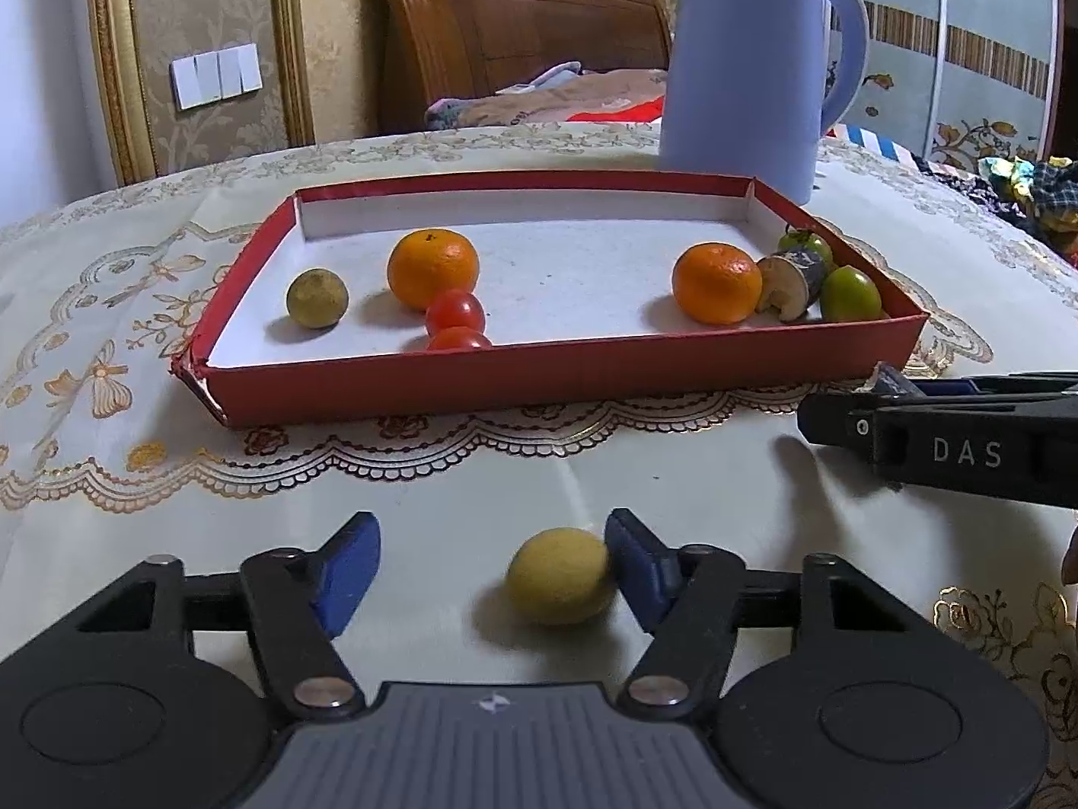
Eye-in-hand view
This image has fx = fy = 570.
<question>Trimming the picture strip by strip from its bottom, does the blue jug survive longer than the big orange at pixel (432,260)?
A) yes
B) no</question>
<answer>A)</answer>
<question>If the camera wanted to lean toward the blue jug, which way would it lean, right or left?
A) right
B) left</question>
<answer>A)</answer>
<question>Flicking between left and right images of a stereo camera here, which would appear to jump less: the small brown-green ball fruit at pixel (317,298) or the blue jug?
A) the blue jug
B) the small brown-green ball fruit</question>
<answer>A)</answer>
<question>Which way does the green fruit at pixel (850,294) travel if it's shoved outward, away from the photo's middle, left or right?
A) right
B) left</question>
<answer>A)</answer>
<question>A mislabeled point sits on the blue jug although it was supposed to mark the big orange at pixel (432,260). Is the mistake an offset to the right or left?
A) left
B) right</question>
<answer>B)</answer>
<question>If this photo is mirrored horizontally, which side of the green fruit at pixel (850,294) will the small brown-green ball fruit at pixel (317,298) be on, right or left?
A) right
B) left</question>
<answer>A)</answer>
